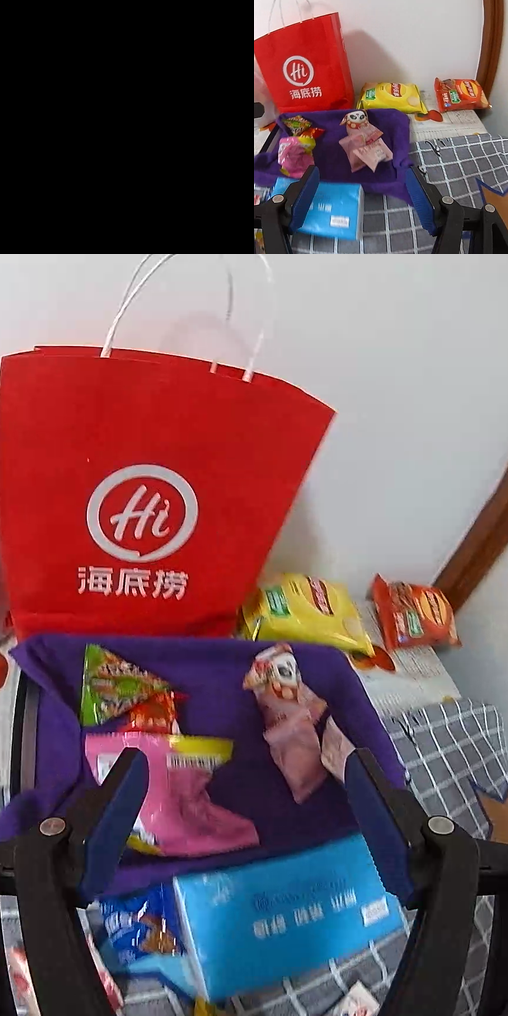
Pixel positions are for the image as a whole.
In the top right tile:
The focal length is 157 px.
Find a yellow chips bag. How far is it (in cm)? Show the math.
Pixel: (392, 97)
Opposite edges: (360, 96), (420, 99)
Span in pixels = √((420 - 360)² + (99 - 96)²) = 60 px
Actual span ≈ 16.7 cm
Depth = focal length · actual span / span in pixels = 157 · 16.7 / 60 = 43.7 cm
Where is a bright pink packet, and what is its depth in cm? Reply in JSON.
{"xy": [295, 155], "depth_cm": 27.9}
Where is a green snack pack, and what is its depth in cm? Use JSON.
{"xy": [294, 123], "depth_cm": 35.0}
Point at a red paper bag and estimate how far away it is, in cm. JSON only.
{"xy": [305, 69], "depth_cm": 34.3}
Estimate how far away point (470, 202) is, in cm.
21.5
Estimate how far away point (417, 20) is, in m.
0.360
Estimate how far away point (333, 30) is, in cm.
27.2
